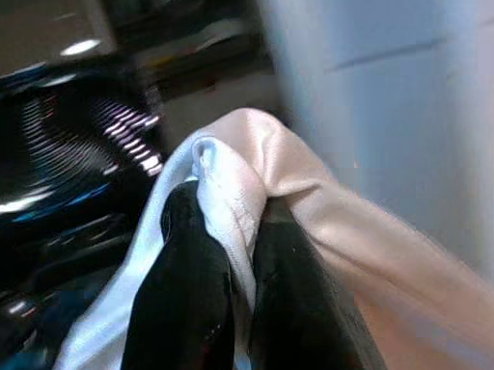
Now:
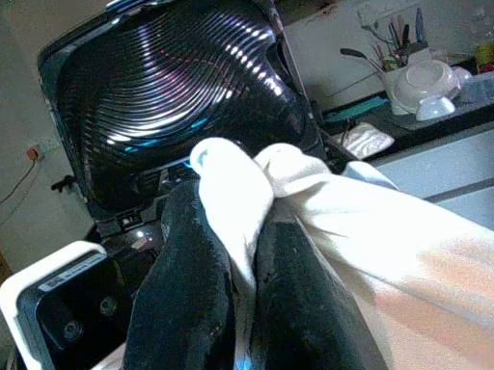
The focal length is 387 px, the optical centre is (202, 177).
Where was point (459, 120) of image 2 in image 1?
hidden
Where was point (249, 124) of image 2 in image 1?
[127, 200]
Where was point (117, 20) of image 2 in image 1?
[3, 95]
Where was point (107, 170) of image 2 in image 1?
out of view
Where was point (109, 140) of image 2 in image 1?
out of view
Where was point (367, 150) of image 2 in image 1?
hidden
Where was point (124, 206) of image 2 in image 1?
[1, 278]
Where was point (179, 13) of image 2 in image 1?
[66, 94]
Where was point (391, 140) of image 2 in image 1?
hidden
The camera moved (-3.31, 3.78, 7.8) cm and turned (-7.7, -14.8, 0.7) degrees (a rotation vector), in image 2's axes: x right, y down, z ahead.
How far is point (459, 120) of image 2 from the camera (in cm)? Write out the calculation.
In image 1: hidden, so can't triangulate
Depth ≈ 89.0 cm
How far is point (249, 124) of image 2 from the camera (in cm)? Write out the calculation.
In image 1: (127, 200)
Lens distortion: small
Without the rotation = (127, 200) rotated by (7.7, 14.8, -0.7) degrees = (228, 148)
Parallax in y = 148 - 124 = 24 px
Pixels from centre = 148 - 177 = -29 px
Depth = (focal length × move down - pixels from centre × move ahead) / parallax = (387 × 3.78 - (-29) × 7.8) / 24 = (1462.86 - (-226.2)) / 24 = 1689.06 / 24 = 70.4 cm
